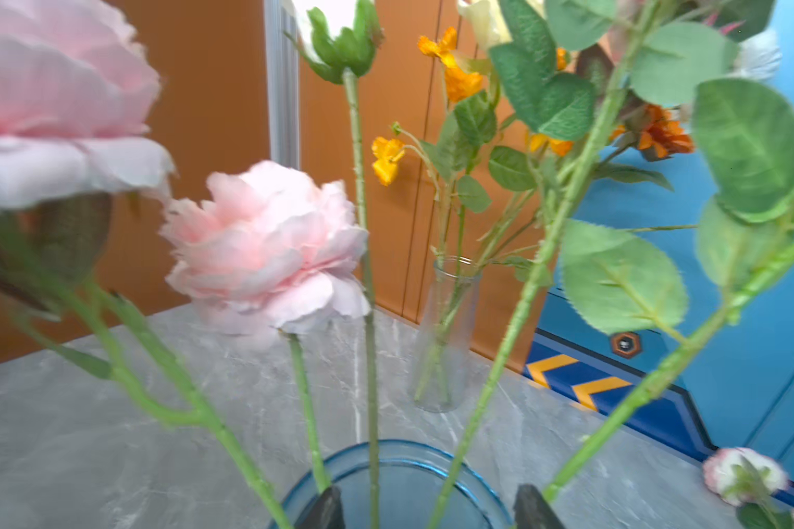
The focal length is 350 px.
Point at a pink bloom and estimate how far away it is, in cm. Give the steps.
Pixel: (269, 246)
Edges: (168, 283), (354, 223)
Apparent size = sqrt((354 - 168)**2 + (283 - 223)**2) = 195 px
Physical size ~ 6.4 cm
Depth = focal length * physical size / apparent size = 350 * 6.4 / 195 = 11.5 cm
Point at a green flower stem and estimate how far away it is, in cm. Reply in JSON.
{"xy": [349, 76], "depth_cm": 18.4}
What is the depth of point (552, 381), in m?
0.63
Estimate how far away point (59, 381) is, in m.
0.46
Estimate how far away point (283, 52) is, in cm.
70.0
